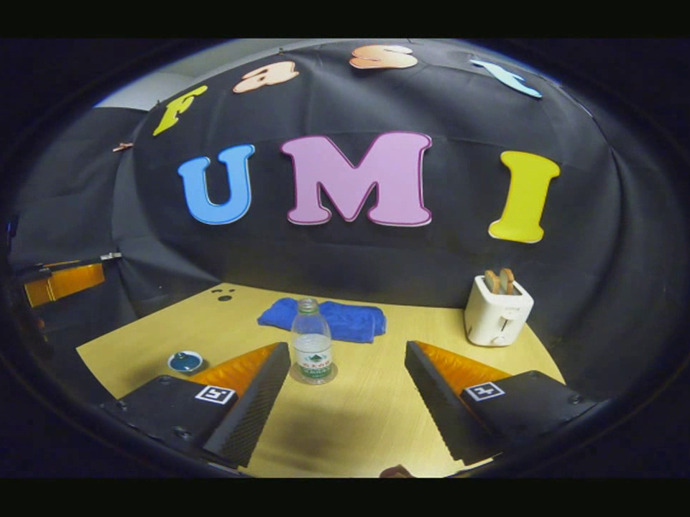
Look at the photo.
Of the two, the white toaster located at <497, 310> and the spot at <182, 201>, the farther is the spot at <182, 201>.
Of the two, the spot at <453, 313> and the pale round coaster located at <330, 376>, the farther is the spot at <453, 313>.
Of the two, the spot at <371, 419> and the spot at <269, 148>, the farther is the spot at <269, 148>.
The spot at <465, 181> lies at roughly 526 millimeters from the camera.
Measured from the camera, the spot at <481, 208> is 541 millimeters away.
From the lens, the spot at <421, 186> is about 563 millimeters away.
